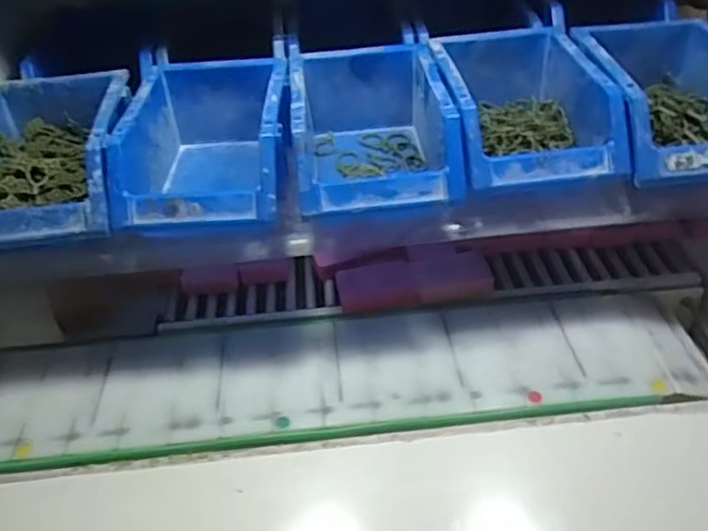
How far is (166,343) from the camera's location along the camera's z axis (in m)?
0.570

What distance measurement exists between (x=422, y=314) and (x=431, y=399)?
9.8 centimetres

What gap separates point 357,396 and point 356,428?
1.14 inches

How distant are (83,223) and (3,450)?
18.2 centimetres

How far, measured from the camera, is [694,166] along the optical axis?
490mm

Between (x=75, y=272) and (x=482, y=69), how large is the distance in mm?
398

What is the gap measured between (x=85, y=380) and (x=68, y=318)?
78 mm

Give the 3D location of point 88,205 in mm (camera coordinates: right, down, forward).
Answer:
(-192, -43, 469)

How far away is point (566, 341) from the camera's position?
53.6 cm

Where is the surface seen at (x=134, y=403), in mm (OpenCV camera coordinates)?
(-173, 108, 509)

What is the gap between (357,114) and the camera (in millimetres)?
607

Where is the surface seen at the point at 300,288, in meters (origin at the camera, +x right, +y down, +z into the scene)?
(-0.051, 0.022, 0.619)

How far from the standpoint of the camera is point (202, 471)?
0.477 m

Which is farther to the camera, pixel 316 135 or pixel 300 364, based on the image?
pixel 316 135

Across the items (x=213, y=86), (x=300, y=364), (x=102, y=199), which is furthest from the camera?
(x=213, y=86)

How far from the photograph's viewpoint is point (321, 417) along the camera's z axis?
488 mm

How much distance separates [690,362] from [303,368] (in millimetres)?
312

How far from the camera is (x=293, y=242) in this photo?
1.654ft

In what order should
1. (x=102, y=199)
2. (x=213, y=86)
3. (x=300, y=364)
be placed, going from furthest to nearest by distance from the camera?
1. (x=213, y=86)
2. (x=300, y=364)
3. (x=102, y=199)

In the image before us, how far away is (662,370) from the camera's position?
510 millimetres

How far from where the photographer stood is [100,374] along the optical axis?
538mm

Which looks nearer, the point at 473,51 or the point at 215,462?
the point at 215,462

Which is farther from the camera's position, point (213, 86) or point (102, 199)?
point (213, 86)
